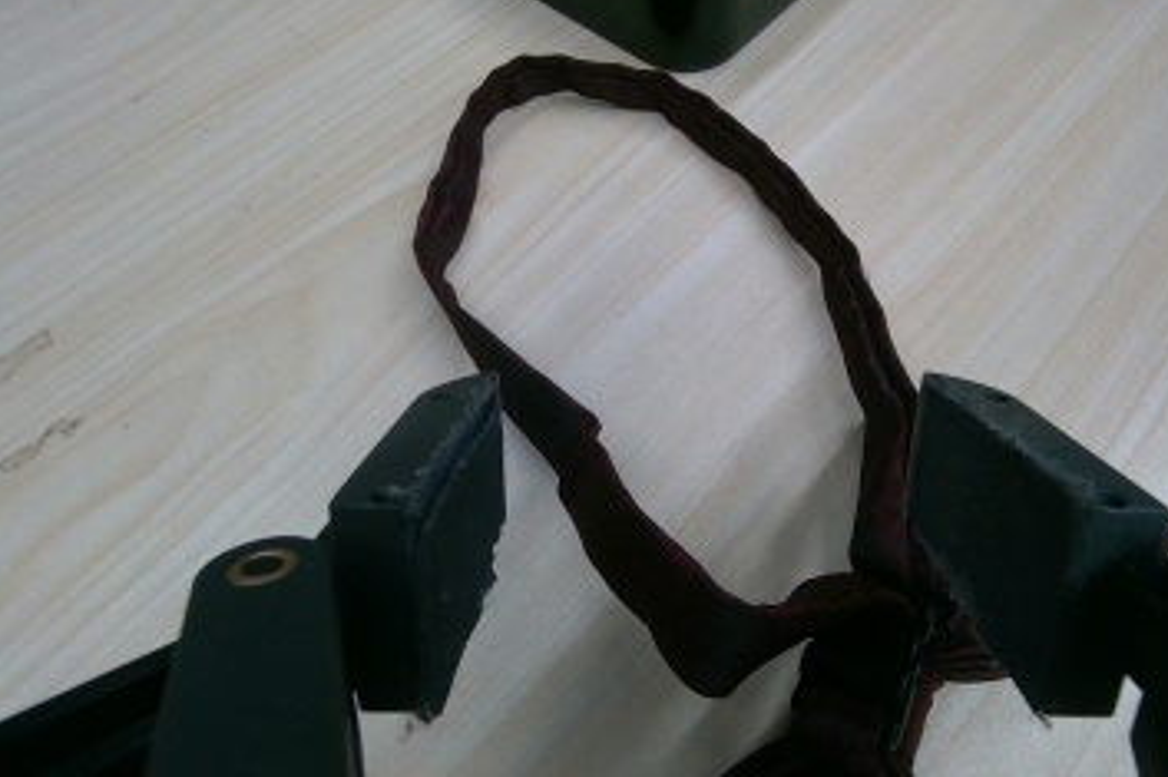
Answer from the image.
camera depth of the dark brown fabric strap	13.2 centimetres.
